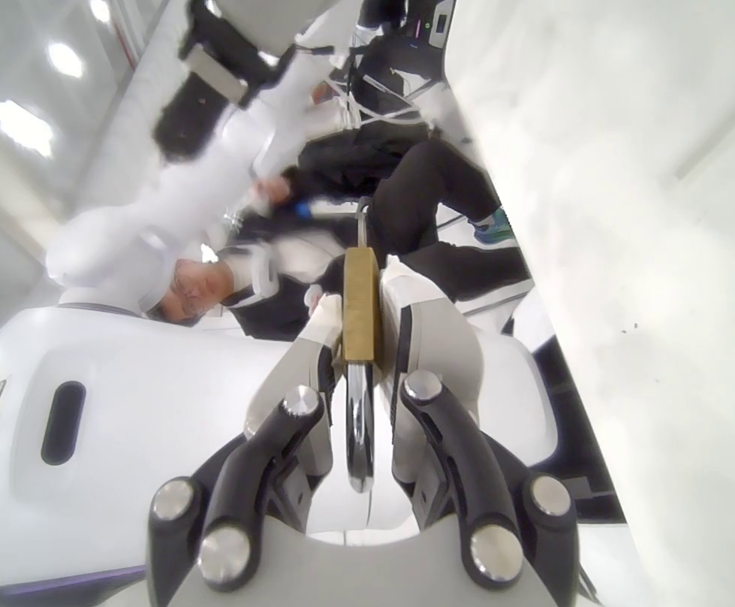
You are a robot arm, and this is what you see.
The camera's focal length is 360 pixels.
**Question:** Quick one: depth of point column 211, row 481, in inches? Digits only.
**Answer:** 3.0

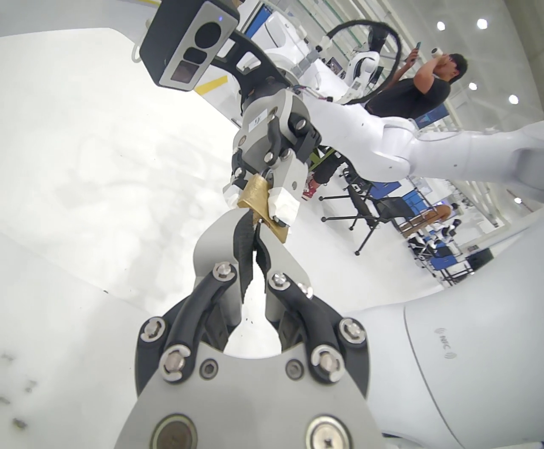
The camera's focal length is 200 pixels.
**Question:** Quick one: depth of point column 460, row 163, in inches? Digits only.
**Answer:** 13.6

